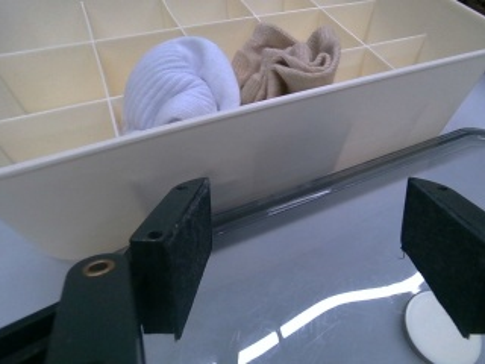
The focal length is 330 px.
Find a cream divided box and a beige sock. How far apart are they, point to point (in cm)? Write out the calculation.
Cream divided box: at (70, 179), depth ≈ 12.1 cm
Beige sock: at (282, 65), depth ≈ 15.8 cm
Offset in the image plane ≈ 9.7 cm
Depth offset = 15.8 - 12.1 = 3.7 cm
Total distance = √(offset in the image plane² + depth offset²) = √(9.7² + 3.7²) = 10.4 cm
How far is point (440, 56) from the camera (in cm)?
24.3
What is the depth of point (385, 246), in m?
0.186
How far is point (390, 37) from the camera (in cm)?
28.0
